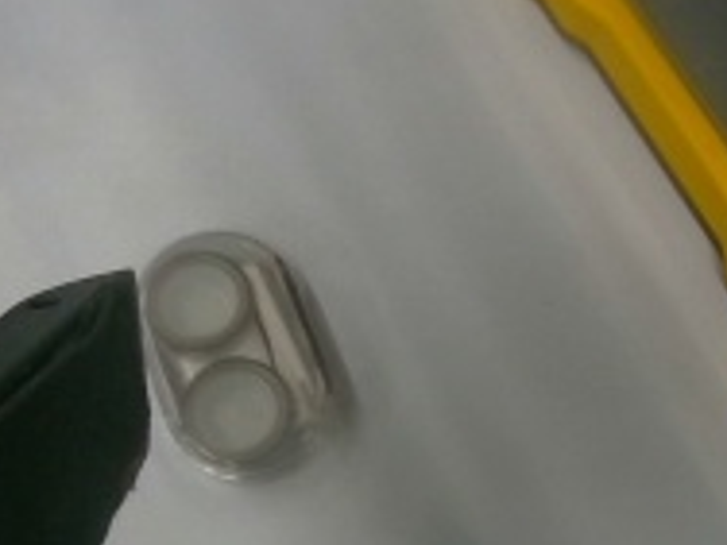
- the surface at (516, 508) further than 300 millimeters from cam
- No.
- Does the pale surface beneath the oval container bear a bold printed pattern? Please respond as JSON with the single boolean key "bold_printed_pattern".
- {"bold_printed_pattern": false}
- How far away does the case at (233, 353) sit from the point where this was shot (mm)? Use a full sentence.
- Seen from the camera, the case at (233, 353) lies at a depth of 210 millimeters.
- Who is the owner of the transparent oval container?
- The owner of the container cannot be determined from the photo.
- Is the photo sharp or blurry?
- The photo is blurry, with soft edges and little fine detail.
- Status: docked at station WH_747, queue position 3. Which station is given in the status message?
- The station given is WH_747.
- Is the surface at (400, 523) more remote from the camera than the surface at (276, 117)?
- No.
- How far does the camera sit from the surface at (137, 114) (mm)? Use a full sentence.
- By my estimate, the surface at (137, 114) is 250 millimeters from the camera.
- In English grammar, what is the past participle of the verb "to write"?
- The past participle of "to write" is "written".
